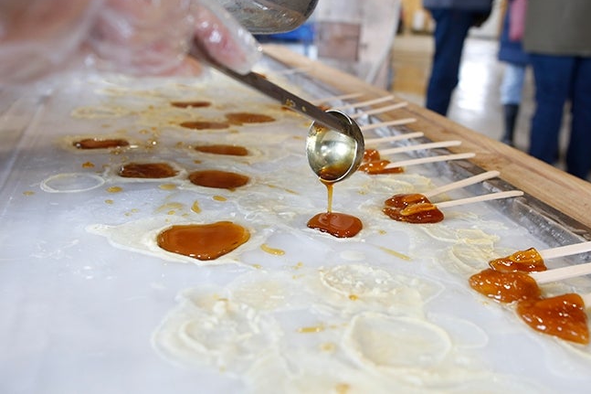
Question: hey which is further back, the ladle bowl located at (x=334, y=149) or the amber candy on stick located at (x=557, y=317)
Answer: The ladle bowl sits farther back.

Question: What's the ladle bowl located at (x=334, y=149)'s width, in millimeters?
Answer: Maybe 50 mm.

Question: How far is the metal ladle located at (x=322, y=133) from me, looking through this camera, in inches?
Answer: Estimated at 23.3 in.

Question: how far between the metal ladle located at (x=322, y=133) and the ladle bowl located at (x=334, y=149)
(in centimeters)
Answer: Approximately 1.7 cm.

